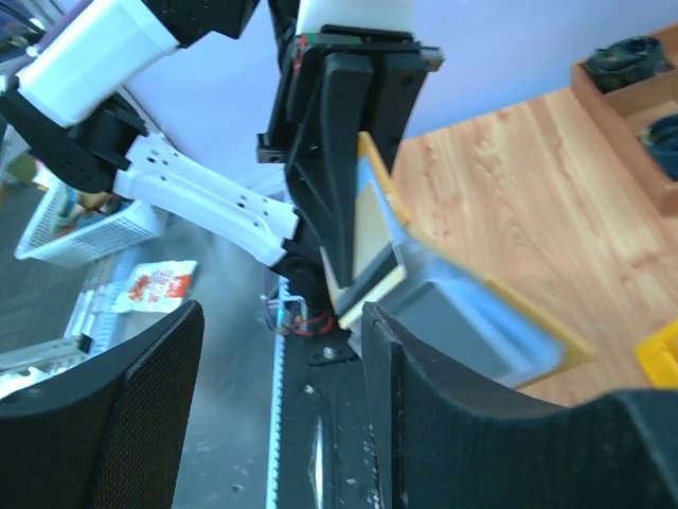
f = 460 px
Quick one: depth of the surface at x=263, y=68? Roughly 69.2 centimeters
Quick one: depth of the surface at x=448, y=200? Roughly 66.1 centimeters
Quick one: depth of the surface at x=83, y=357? Roughly 75.8 centimeters
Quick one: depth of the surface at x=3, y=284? Roughly 277.0 centimeters
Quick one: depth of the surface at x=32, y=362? Roughly 78.3 centimeters
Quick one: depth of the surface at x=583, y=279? Roughly 52.4 centimeters
